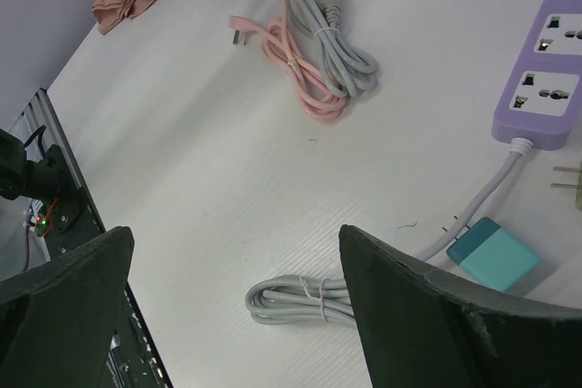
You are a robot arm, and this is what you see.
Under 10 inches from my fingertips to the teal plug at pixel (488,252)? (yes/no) yes
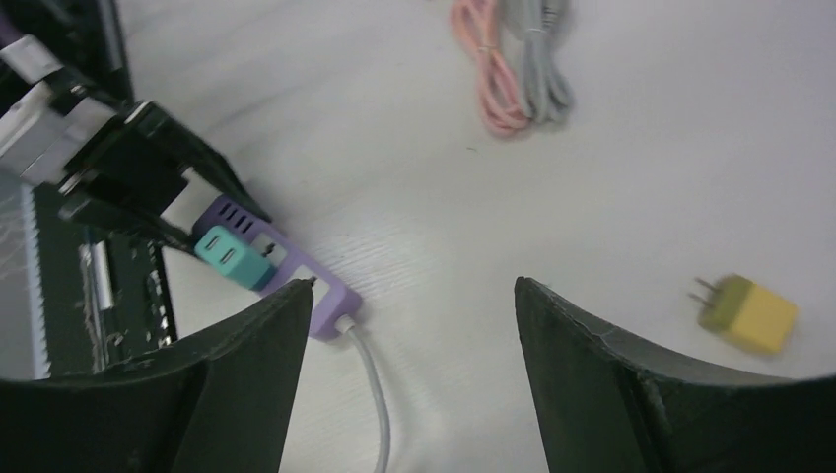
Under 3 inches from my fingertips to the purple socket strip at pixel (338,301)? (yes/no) no
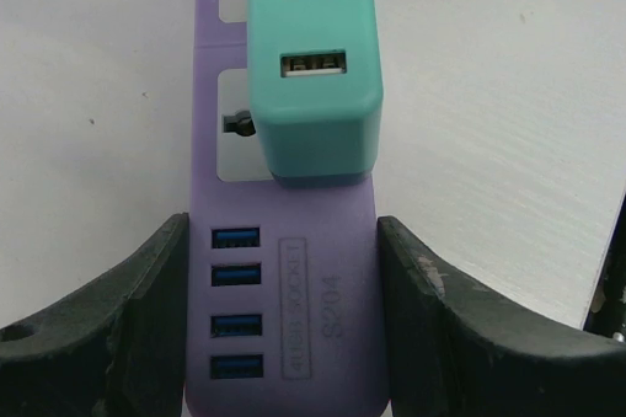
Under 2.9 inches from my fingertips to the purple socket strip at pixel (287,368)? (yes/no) yes
